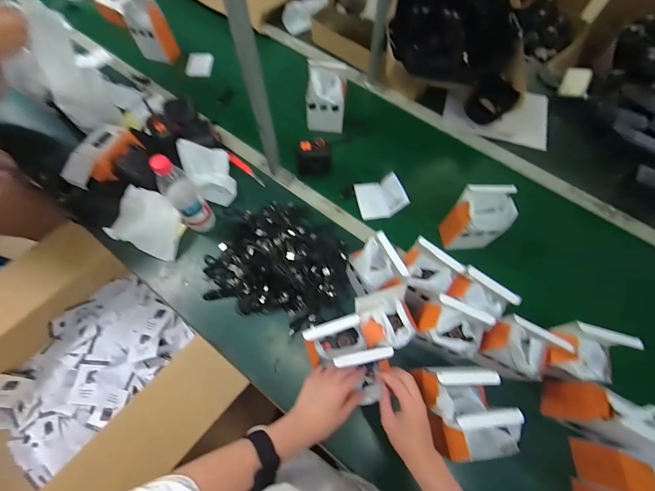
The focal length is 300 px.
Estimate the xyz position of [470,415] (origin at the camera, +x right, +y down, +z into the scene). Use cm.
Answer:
(22.7, 27.0, 47.5)

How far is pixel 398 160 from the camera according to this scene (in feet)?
3.512

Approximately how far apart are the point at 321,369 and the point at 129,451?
1.403 ft

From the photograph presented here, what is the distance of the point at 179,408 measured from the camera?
0.618 m

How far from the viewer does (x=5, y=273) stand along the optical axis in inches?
29.64

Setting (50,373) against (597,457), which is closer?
(597,457)

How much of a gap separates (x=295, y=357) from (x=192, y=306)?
0.270 metres

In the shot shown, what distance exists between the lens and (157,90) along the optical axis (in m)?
0.928

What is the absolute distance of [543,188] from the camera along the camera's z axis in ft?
1.968

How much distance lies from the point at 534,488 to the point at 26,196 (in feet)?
4.434

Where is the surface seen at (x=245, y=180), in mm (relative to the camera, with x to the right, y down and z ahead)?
(-219, -174, 803)

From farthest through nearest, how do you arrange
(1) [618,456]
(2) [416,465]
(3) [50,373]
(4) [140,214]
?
(3) [50,373] > (4) [140,214] > (1) [618,456] > (2) [416,465]

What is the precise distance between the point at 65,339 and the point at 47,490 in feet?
1.333

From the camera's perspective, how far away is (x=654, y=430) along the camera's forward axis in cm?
44.5

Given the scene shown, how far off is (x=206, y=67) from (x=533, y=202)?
41.25 inches

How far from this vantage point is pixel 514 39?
86.4 centimetres

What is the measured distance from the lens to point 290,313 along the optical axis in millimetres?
658

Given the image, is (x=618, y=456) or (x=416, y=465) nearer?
(x=416, y=465)

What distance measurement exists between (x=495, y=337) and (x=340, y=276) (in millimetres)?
325

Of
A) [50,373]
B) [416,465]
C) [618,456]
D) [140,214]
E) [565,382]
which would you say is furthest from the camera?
[50,373]

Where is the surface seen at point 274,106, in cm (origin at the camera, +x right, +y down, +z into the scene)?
(-19.6, -51.1, 110.6)

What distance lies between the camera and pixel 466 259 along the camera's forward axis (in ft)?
2.623

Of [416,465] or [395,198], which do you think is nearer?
[416,465]
